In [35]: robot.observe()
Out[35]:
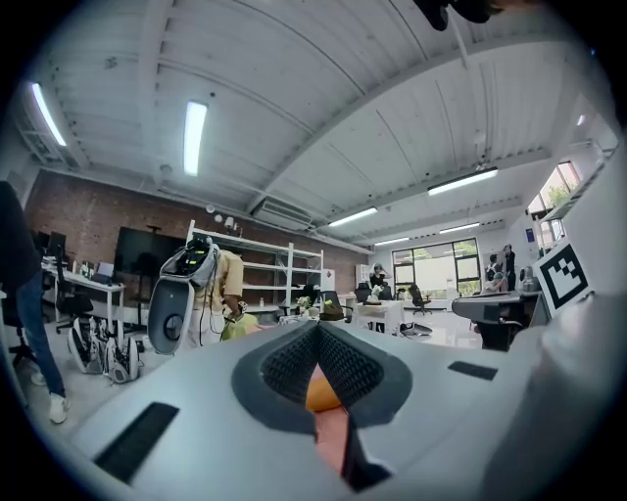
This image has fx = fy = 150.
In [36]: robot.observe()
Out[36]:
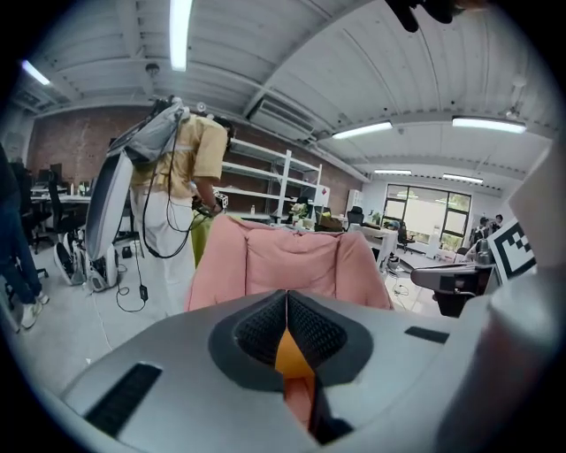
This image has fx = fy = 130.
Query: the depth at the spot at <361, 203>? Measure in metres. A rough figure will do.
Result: 5.3 m
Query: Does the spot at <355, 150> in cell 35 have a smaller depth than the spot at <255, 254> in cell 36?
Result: no
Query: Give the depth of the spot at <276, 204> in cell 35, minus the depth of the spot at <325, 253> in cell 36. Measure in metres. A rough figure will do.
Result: 2.4 m
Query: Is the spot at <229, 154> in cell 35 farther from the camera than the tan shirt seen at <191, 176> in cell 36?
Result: yes
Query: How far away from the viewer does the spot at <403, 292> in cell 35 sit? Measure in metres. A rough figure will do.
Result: 5.4 m
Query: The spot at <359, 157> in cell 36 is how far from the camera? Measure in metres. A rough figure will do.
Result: 3.9 m
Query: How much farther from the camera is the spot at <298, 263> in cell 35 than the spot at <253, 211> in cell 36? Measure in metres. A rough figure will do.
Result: 1.6 m
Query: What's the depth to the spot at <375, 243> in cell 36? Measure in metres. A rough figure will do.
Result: 1.7 m
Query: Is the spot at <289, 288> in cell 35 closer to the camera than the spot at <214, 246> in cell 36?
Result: no
